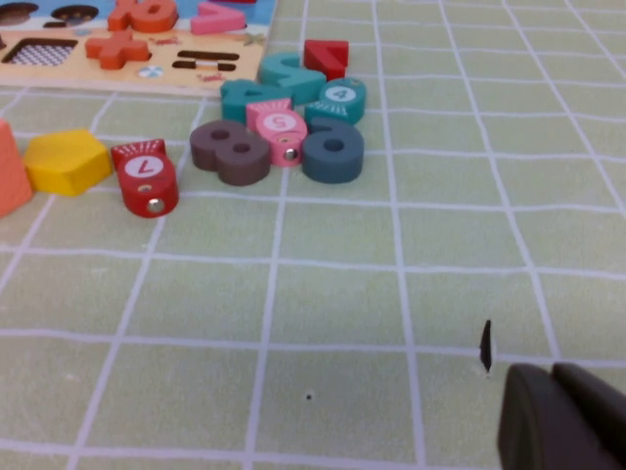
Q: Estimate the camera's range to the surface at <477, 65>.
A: Its depth is about 14.7 in.
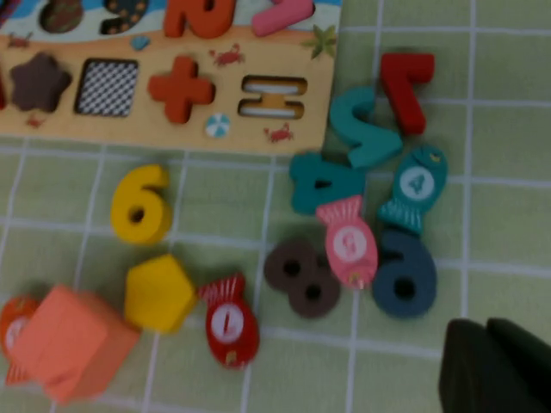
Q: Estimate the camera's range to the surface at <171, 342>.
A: Its depth is about 10.7 in.
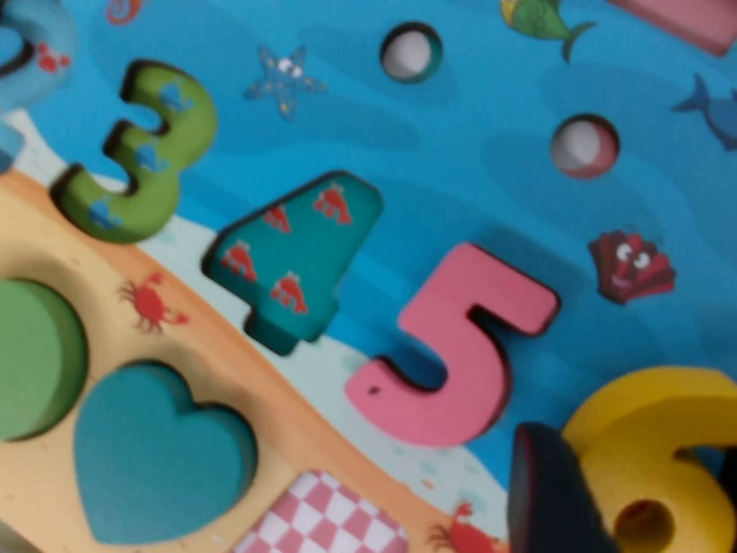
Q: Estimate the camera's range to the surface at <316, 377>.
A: Its depth is about 5.7 in.
